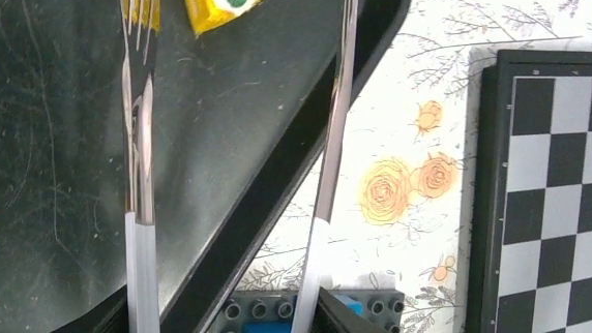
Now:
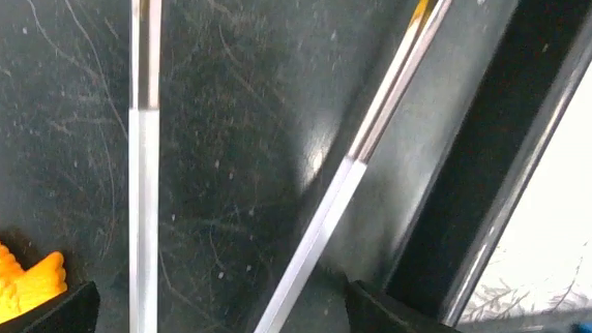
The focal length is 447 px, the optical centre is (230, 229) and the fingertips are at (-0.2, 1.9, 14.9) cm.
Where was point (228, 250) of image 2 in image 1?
[104, 219]
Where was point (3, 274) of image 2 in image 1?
out of view
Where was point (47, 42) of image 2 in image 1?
[3, 41]
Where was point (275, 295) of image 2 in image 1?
[131, 256]
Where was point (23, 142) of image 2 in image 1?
out of view
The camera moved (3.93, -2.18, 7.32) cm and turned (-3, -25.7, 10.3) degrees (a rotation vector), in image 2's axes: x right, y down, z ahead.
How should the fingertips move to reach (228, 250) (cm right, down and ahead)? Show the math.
In image 1: (104, 219)
Lens distortion: small
With the camera's turn undone = (104, 219) rotated by (3, 25.7, -10.3) degrees = (306, 200)
Disparity in x = 306 − 228 = 78 px
Pixels from centre = 306 − 230 = 76 px
Depth = (focal length × move right − pixels from centre × move ahead) ÷ disparity = (447 × 3.93 − 76 × 7.32) ÷ 78 = (1756.71 − 556.32) ÷ 78 = 1200.39 ÷ 78 = 15.4 cm
Right of the camera = (x − centre x) × depth ÷ focal length = (228 − 230) × 15.4 ÷ 447 = -0.1 cm
Down from the camera = (y − centre y) × depth ÷ focal length = (250 − 229) × 15.4 ÷ 447 = 0.7 cm
Offset = (right, down, depth) − fingertips = (-0.1, 0.7, 15.4) − (-0.2, 1.9, 14.9) = (0.1, -1.2, 0.5) cm
Between the fingers? maybe
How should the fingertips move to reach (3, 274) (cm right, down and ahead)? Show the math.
In image 1: out of view, so can't triangulate
Estimated depth ≈ 14.8 cm
Right of the camera = (x − centre x) × depth ÷ focal length = (3 − 230) × 14.8 ÷ 447 = -7.5 cm
Down from the camera = (y − centre y) × depth ÷ focal length = (274 − 229) × 14.8 ÷ 447 = 1.5 cm
Offset = (right, down, depth) − fingertips = (-7.5, 1.5, 14.8) − (-0.2, 1.9, 14.9) = (-7.3, -0.4, -0.1) cm
Between the fingers? no
